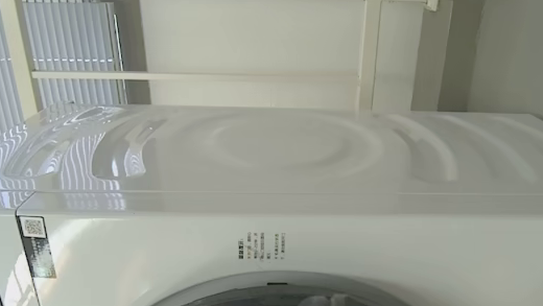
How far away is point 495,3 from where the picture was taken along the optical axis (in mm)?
1068

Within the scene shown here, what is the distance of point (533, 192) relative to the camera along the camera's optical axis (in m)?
0.498

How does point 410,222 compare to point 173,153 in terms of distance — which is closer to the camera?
point 410,222

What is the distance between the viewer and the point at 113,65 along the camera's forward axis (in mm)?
1247

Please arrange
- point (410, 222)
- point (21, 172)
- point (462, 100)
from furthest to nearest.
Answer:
point (462, 100), point (21, 172), point (410, 222)

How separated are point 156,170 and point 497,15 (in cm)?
82.6

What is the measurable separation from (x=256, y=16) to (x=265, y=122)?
0.598 m

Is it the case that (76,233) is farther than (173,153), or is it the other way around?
(173,153)

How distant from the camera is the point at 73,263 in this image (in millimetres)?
486

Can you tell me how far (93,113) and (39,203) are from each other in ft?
0.886

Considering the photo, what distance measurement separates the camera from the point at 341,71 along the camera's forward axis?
1262 mm

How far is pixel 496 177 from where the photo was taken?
52.3 centimetres

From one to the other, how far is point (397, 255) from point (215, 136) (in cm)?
26.8

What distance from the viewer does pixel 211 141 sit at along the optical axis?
620mm

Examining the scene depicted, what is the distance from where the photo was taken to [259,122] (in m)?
0.690

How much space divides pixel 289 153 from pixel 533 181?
0.262m

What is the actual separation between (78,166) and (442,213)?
14.84 inches

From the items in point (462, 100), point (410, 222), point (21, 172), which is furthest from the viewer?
point (462, 100)

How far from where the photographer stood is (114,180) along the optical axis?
52.5 centimetres

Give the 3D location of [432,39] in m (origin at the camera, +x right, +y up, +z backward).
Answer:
(0.370, 0.258, -1.196)

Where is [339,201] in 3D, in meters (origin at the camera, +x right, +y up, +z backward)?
(0.065, -0.045, -0.478)

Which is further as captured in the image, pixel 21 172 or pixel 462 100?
pixel 462 100

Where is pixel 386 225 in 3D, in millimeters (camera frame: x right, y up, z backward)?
(108, -67, -470)
